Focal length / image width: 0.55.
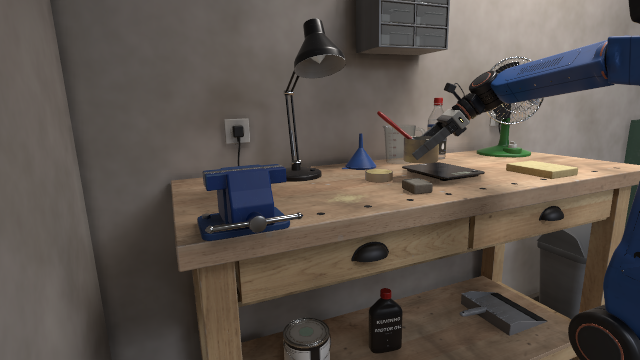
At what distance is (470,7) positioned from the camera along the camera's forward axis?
1.53 m

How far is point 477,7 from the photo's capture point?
5.061ft

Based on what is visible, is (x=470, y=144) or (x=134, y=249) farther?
(x=470, y=144)

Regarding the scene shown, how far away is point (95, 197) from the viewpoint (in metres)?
1.11

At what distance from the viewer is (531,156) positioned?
147.1cm

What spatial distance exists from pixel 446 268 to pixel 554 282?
55.4 centimetres

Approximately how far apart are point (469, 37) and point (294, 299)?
1346 mm

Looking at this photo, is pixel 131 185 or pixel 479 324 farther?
pixel 479 324

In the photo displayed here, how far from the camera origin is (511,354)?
1242mm

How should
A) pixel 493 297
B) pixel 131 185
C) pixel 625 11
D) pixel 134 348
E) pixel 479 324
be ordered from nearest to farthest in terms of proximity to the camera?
pixel 131 185
pixel 134 348
pixel 479 324
pixel 493 297
pixel 625 11

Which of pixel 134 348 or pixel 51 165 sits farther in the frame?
pixel 134 348

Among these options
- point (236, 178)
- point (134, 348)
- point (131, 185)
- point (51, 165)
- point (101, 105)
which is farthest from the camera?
point (134, 348)

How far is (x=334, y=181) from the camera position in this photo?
3.622 feet

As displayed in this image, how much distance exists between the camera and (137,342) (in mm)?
1242

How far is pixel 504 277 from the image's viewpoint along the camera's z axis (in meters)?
1.95

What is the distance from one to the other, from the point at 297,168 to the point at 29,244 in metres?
0.71

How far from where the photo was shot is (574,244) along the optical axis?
5.447 feet

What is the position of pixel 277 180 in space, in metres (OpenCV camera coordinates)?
(-0.078, 0.001, 0.651)

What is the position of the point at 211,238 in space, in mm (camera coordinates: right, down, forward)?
(-195, 105, 642)

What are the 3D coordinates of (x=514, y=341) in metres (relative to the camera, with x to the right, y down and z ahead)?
(0.713, 0.592, 1.308)

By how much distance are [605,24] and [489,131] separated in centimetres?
93.4

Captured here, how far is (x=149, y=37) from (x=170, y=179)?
1.456ft

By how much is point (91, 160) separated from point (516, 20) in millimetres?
1824
